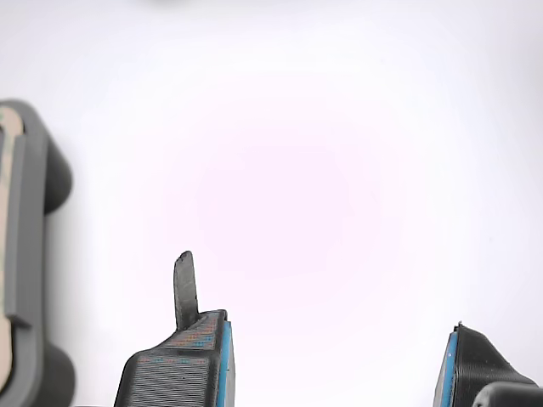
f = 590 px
Query: How far off is the surface at (343, 186) from whoever took this picture?
Result: 31 cm.
Query: How far away does the surface at (410, 259) sit from the point where this was shot?
Result: 29 cm.
Query: What's the camera's distance to the surface at (217, 46)?
Result: 36 cm.
